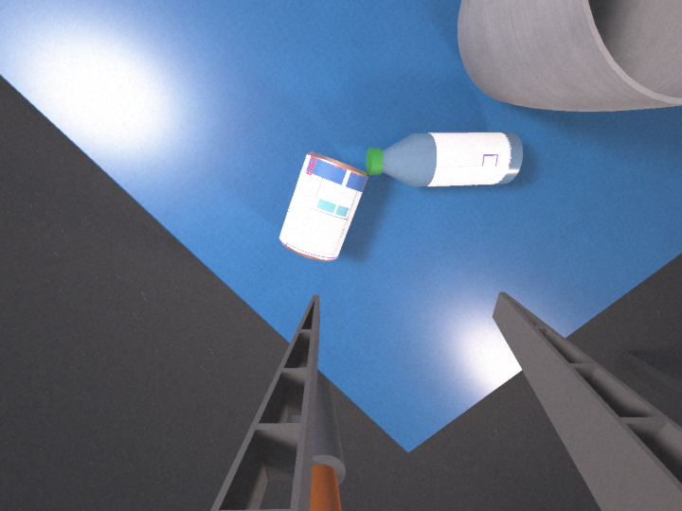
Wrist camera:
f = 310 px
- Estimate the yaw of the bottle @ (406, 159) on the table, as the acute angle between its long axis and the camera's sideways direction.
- 1 deg.
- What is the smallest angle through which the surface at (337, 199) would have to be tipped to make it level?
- 11 deg.
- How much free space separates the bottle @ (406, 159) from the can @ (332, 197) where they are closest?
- 0.4 centimetres.
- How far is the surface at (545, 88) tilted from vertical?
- 6 deg.
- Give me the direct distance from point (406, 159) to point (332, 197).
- 9.6 centimetres.
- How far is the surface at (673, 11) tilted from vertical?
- 9 deg.
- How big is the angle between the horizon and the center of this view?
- 70 deg.
